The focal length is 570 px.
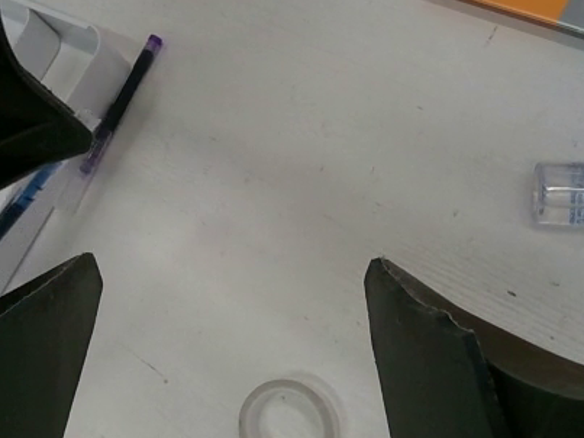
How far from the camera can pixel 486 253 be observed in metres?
0.314

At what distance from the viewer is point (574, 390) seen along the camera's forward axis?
69mm

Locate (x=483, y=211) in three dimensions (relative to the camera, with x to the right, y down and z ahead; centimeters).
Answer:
(10.5, -0.5, 32.0)

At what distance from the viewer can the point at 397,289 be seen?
12.3cm

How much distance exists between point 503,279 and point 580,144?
86 mm

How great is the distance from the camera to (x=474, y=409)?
0.081 metres

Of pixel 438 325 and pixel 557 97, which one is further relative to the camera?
pixel 557 97

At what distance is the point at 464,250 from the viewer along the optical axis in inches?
12.48

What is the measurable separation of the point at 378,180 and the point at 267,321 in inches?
4.15

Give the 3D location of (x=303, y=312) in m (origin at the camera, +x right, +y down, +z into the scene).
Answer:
(0.006, 0.054, 0.329)

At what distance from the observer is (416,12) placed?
1.189ft

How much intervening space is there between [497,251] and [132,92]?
26.1 centimetres

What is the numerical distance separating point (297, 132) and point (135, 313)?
0.153m

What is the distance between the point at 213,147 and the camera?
37.1cm

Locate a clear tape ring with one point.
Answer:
[289, 428]

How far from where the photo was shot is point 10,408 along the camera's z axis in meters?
0.096

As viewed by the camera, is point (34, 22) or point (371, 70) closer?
point (371, 70)

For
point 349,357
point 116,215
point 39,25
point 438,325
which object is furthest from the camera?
point 39,25
